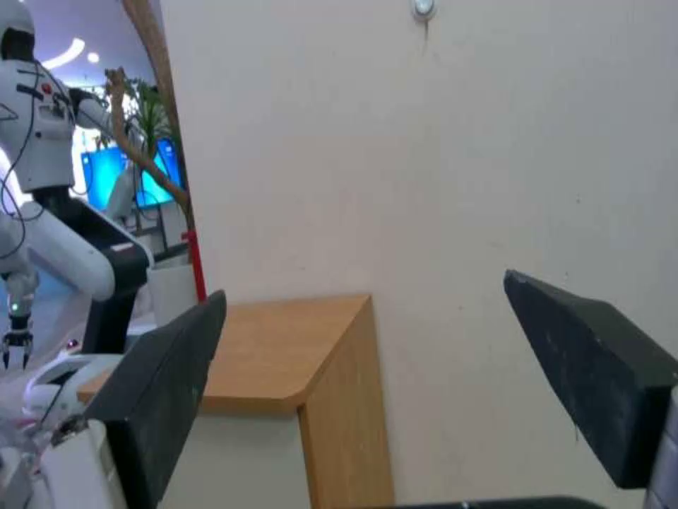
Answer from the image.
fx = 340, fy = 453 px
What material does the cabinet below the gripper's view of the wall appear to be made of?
Wood or wood laminate

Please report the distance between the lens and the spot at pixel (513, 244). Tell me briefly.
62.2 cm or so.

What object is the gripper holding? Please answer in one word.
Nothing

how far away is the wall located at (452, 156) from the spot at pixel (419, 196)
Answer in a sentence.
They're about 7.9 cm apart.

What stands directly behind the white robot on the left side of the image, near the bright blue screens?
A plant with green leaves

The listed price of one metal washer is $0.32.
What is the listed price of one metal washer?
$0.32

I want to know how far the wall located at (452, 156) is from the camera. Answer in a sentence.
I'd say 63.0 cm.

